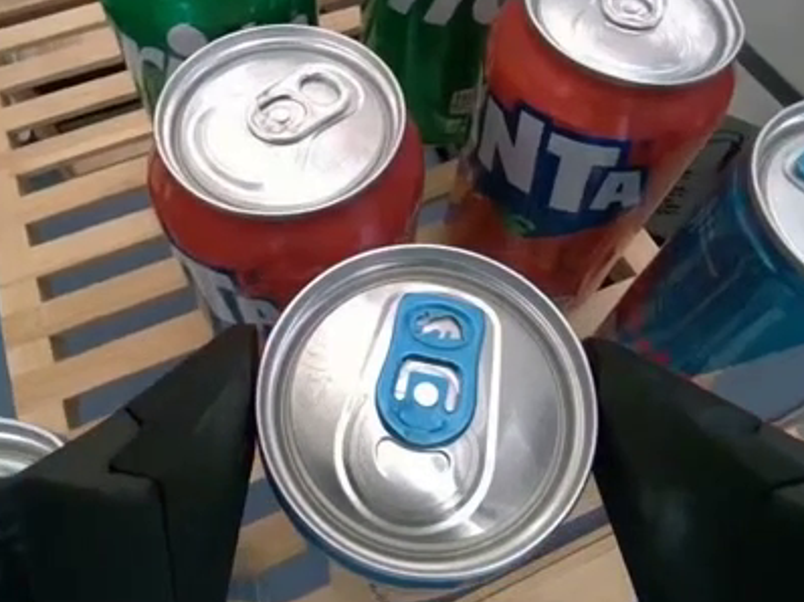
Guess how far the silver-blue can @ (427, 403) is from the lens. Reply in plain English. It's roughly 9.3 cm from the lens.
How far should the jaws open to grab the silver-blue can @ (427, 403)? Reply in plain English. Just about 4.8 cm.
